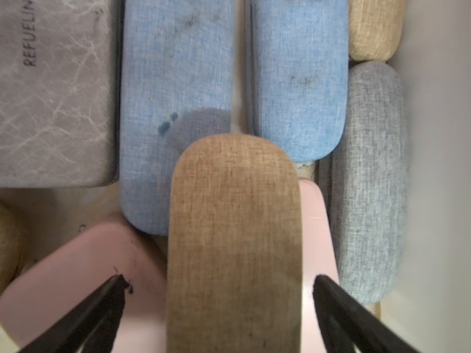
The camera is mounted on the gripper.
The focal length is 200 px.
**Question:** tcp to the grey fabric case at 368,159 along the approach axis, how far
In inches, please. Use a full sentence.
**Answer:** Depth-wise, along the approach, the grey fabric case at 368,159 lies in front of the fingers by 2.2 inches.

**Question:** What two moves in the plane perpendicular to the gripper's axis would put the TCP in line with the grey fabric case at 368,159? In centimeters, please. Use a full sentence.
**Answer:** The alignment correction needed for the grey fabric case at 368,159 in the gripper frame is 9.8 centimeters right and 3.8 centimeters up.

